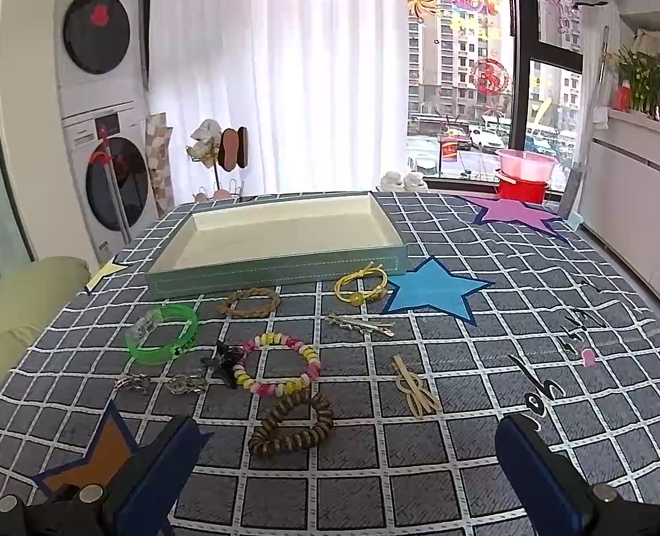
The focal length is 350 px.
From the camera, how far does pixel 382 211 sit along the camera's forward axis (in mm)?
477

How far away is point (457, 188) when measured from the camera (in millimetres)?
2097

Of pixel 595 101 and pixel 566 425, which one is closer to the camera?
pixel 566 425

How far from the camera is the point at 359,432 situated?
206mm

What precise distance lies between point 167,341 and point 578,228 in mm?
2380

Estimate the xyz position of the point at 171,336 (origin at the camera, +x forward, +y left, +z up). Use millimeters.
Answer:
(305, 151, -61)

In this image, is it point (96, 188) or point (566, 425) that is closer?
point (566, 425)

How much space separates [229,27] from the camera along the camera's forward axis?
5.403ft

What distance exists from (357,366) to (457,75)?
7.025 ft

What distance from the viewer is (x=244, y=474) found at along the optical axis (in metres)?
0.181

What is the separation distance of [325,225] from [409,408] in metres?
0.334

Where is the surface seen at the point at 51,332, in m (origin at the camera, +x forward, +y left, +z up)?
(0.323, 0.342, -0.063)

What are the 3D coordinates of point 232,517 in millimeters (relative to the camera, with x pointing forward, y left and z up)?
(154, 58, -137)

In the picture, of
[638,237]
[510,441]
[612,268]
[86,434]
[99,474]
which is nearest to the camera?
[510,441]

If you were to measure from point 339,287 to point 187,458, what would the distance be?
26.6 cm

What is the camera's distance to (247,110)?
6.249 feet

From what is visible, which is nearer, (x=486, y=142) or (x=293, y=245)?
(x=293, y=245)

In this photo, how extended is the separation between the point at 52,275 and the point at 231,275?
561mm

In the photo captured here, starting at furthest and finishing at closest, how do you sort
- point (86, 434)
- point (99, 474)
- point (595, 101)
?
point (595, 101), point (86, 434), point (99, 474)

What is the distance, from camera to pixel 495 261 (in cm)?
40.1

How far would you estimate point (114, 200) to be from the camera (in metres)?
1.240

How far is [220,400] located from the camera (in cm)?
23.6

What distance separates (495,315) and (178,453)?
0.301m
